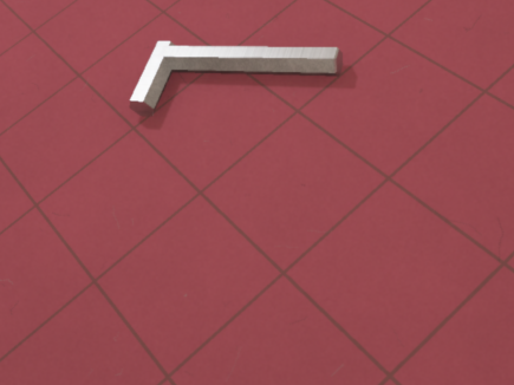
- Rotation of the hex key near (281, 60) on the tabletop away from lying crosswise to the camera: 16 degrees
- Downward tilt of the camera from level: 52 degrees
